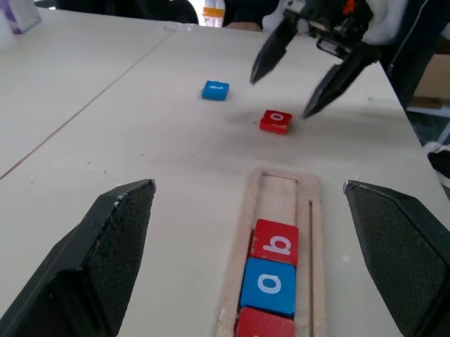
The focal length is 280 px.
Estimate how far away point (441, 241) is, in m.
0.062
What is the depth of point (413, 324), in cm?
6.5
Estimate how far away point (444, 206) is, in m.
0.231
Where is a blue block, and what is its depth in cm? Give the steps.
Pixel: (269, 280)
Endpoints: (243, 281), (295, 291)
Apparent size = sqrt((295 - 243)**2 + (291 - 281)**2) = 53 px
Physical size ~ 3.1 cm
Distance from the camera = focal length * physical size / apparent size = 280 * 3.1 / 53 = 16.4 cm
